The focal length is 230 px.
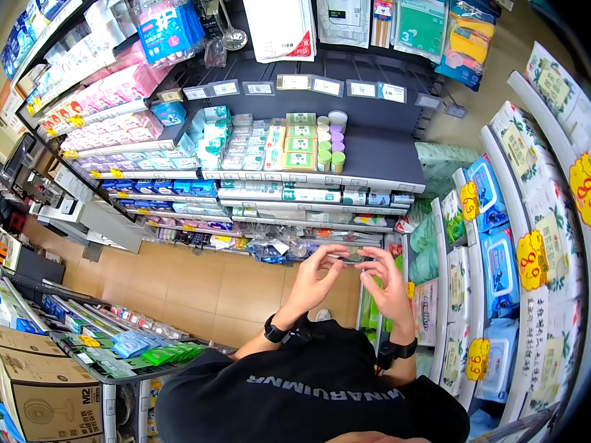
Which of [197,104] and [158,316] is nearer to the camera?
[197,104]

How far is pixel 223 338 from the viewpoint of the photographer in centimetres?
146.7

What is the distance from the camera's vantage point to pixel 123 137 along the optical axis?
0.650m

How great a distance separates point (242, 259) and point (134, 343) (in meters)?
1.212

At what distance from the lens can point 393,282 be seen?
1.205 feet

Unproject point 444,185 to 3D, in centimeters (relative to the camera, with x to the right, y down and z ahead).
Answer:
(73.3, -17.1, 93.3)

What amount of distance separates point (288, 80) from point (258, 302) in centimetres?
160.6

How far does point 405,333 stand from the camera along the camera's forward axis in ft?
1.178

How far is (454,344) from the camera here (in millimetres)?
443

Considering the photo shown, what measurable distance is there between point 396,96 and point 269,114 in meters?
0.588

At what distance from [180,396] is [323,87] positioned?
62.7cm

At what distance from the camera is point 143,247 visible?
1814mm

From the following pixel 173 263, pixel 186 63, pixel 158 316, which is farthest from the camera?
pixel 173 263

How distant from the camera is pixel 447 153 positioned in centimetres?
79.9

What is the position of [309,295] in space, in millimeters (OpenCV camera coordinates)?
(27, 135, 402)

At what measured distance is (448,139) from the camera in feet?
2.637

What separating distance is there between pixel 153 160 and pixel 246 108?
462 mm

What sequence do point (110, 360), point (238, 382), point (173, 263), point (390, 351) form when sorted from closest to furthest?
1. point (238, 382)
2. point (390, 351)
3. point (110, 360)
4. point (173, 263)

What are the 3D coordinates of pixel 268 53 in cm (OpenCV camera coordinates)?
(-5.2, -39.3, 42.5)

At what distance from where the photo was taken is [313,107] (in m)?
0.864

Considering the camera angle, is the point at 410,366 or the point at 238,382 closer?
the point at 238,382

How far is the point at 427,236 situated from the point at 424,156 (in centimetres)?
33.8

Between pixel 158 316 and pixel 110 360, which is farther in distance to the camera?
pixel 158 316
